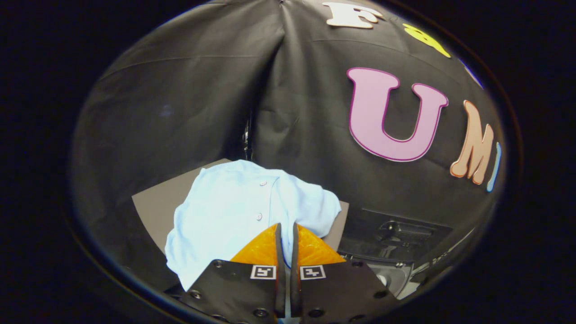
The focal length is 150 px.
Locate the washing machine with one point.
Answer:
(396, 243)

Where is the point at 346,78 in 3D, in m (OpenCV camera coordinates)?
(0.168, -0.318, 0.353)

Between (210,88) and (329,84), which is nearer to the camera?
(210,88)

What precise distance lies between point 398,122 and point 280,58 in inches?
18.23

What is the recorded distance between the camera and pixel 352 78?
34.4 centimetres

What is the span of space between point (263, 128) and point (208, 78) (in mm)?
305

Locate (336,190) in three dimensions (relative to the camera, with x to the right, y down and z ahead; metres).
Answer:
(0.169, 0.099, 0.538)

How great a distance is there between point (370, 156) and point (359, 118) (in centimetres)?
14.2

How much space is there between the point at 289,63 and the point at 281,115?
9.08 inches

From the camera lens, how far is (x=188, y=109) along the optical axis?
255 millimetres

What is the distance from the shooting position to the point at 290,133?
51.4 cm

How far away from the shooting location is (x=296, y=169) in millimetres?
582

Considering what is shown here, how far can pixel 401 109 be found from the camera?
12.29 inches

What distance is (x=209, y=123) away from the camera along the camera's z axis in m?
0.336

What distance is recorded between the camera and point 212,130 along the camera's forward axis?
1.160 feet

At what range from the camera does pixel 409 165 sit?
36.7 cm

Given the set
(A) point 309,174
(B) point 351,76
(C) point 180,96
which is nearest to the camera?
(C) point 180,96

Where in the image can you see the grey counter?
[155, 207]

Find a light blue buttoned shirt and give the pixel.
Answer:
(238,216)

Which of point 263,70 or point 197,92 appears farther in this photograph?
point 263,70
